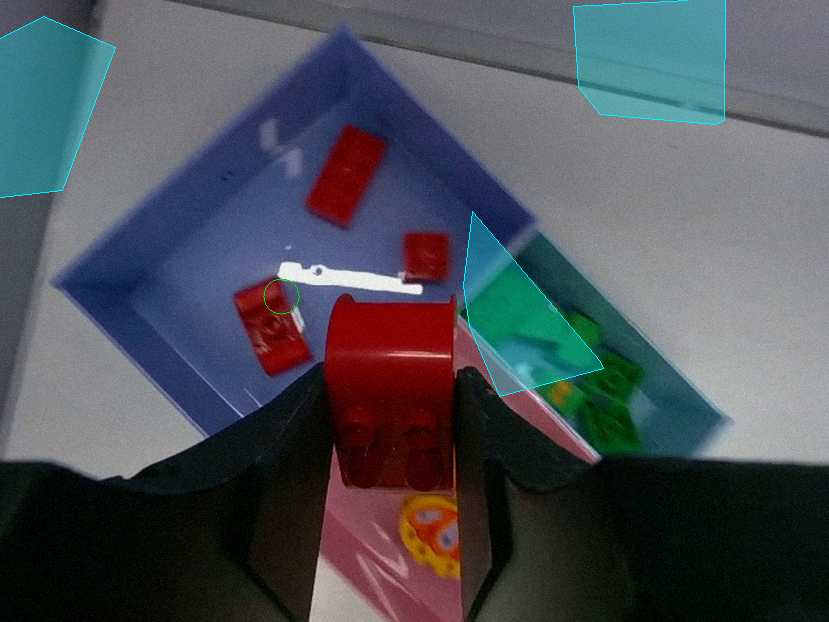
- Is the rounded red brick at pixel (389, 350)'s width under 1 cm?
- No.
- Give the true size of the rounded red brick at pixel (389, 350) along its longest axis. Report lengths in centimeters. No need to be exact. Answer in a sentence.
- The span of the rounded red brick at pixel (389, 350) along its longest direction is 5 cm.
